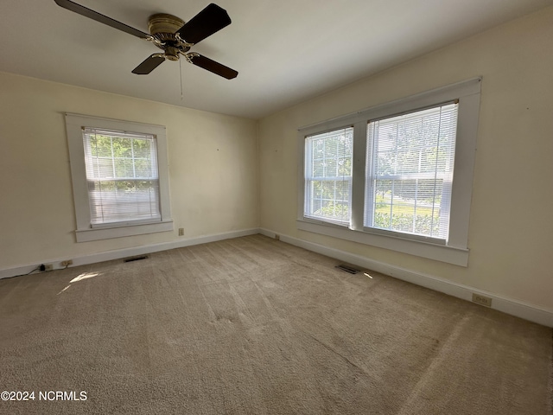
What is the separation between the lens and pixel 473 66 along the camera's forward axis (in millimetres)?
2057

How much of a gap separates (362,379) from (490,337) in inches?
46.2

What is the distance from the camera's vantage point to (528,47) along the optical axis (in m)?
1.80

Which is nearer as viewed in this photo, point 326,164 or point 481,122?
point 481,122

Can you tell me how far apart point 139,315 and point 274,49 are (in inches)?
114

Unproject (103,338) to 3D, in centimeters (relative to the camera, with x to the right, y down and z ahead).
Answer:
(-136, 103, 171)

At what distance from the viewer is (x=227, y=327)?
1834mm

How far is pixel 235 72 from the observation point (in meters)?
2.10

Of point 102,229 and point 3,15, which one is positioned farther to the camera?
point 102,229

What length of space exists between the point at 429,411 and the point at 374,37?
2.80 meters

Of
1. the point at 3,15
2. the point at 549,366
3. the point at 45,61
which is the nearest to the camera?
the point at 549,366

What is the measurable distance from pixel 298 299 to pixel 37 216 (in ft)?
11.7

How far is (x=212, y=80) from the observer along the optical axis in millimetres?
2848

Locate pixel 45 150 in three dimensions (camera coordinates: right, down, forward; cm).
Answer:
(-309, -76, 291)

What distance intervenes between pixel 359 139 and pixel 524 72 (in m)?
1.49

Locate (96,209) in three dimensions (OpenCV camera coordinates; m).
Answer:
(-2.72, 0.03, 3.29)

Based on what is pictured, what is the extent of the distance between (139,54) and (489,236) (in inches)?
155

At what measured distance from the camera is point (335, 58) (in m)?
2.38

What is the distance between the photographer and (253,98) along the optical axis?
11.7 ft

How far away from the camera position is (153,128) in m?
3.65

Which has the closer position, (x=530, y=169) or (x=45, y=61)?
(x=530, y=169)

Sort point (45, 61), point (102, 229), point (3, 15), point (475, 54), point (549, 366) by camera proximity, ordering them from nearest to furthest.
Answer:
point (549, 366)
point (3, 15)
point (475, 54)
point (45, 61)
point (102, 229)

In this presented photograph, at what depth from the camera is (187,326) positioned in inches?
72.7
